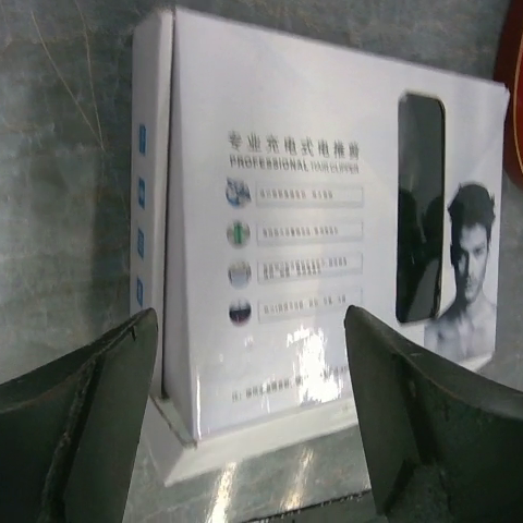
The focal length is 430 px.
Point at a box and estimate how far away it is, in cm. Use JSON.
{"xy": [269, 133], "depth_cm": 22.1}
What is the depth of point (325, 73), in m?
0.24
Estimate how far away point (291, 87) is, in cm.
22.6
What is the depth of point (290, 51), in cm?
22.3
